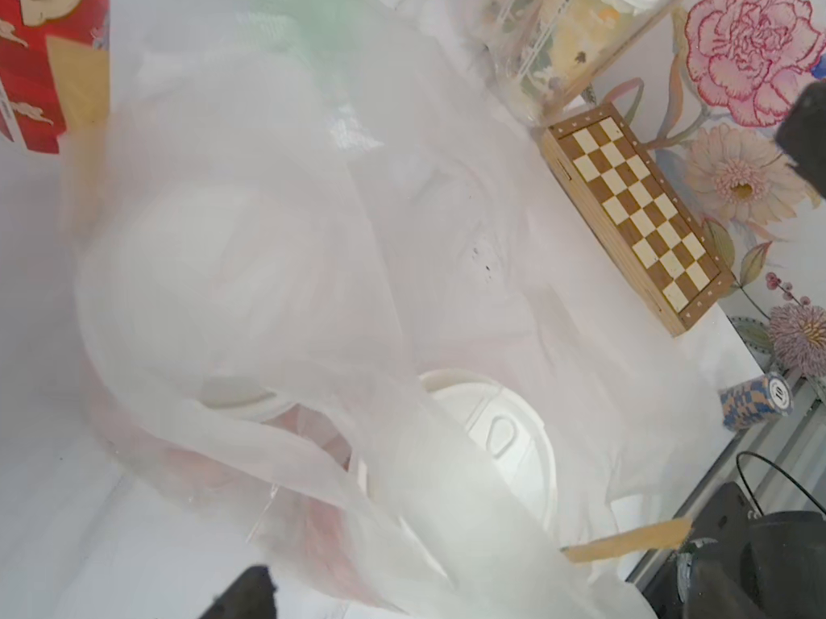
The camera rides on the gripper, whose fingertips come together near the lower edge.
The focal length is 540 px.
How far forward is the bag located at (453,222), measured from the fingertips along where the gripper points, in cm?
40.1 centimeters
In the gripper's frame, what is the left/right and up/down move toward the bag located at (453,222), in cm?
left by 2.7 centimeters, down by 8.2 centimeters
